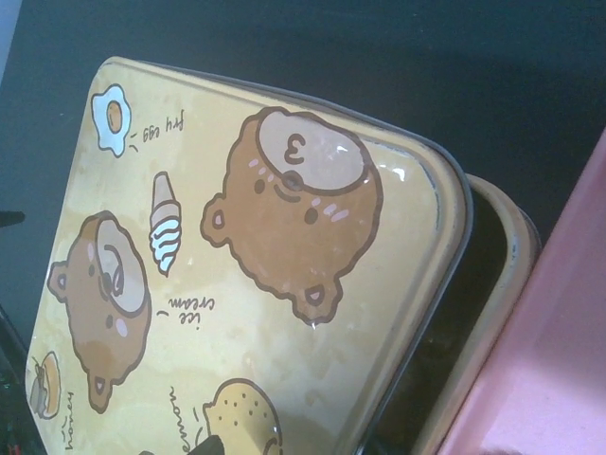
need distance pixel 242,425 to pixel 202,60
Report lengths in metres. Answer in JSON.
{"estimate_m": 0.203}
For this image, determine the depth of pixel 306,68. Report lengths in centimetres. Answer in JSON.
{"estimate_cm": 19.9}
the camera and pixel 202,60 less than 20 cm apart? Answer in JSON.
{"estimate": false}
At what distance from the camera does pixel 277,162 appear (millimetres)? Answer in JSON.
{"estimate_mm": 119}
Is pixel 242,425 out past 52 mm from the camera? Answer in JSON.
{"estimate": true}
